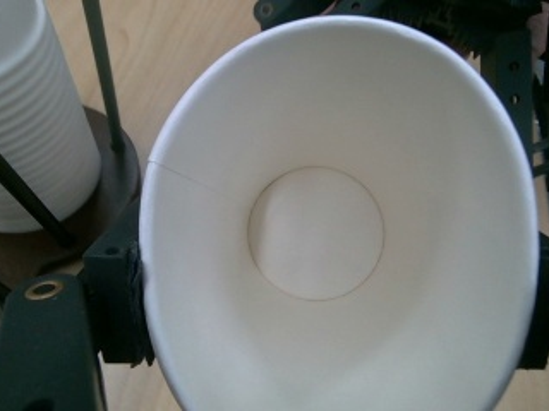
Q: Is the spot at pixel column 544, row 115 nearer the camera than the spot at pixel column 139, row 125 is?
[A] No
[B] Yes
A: B
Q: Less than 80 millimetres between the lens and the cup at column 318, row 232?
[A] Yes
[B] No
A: B
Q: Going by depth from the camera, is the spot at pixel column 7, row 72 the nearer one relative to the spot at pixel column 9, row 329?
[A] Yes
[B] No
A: B
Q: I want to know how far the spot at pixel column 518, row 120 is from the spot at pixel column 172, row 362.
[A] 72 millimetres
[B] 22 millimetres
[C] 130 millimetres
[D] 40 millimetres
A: C
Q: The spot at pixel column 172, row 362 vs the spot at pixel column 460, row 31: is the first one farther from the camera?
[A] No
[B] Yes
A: A
